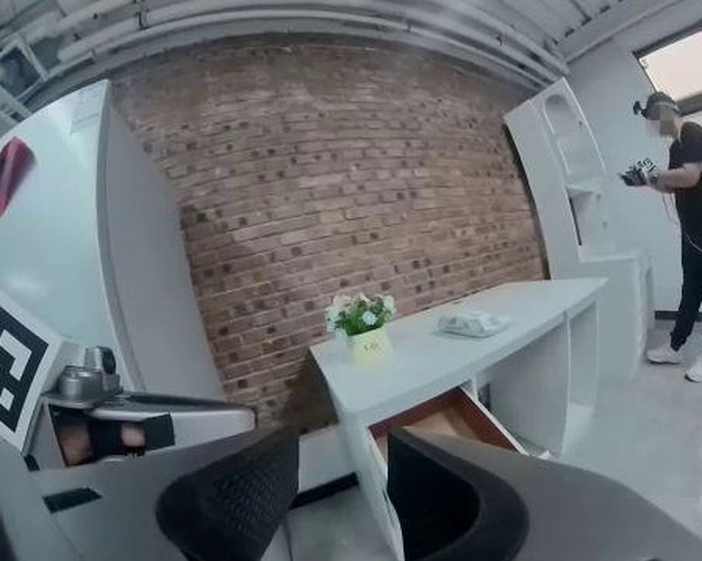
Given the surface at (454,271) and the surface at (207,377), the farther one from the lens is the surface at (454,271).
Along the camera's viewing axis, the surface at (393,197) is 1159 mm out.
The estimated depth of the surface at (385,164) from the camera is 1164 mm.
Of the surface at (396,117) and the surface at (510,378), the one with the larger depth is the surface at (396,117).
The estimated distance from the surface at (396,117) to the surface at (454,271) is 921 mm.
